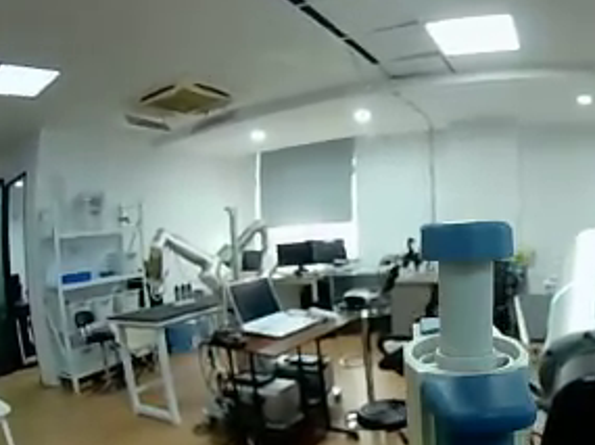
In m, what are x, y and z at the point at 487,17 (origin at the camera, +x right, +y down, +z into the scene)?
(1.094, -1.385, 2.493)

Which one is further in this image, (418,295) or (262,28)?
(418,295)

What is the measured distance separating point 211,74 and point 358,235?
3.042m

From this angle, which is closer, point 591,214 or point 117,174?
point 591,214

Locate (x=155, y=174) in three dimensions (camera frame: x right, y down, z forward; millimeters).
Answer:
(-1842, -642, 5440)

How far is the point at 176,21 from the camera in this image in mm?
2654

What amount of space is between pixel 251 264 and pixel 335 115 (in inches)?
74.17

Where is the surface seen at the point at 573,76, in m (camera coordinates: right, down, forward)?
(2.173, -1.349, 3.086)

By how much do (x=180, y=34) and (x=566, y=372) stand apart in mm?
3164

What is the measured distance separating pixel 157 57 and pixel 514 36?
2609 mm

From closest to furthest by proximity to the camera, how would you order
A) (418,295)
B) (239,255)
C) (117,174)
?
(239,255) < (418,295) < (117,174)

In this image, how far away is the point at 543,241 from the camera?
178.74 inches

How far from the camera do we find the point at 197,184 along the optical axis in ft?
19.843

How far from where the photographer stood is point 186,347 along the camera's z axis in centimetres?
499.9

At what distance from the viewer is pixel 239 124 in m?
4.884

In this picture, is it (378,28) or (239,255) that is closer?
(378,28)

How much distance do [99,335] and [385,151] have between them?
398.7cm

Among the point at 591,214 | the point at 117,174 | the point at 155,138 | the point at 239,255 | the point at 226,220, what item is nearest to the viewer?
the point at 239,255

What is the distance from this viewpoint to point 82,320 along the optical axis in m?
3.944

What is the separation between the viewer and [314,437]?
247.8 cm

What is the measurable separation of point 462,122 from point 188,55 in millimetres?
3365

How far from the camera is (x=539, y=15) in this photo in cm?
238.5

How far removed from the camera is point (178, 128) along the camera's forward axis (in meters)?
5.225
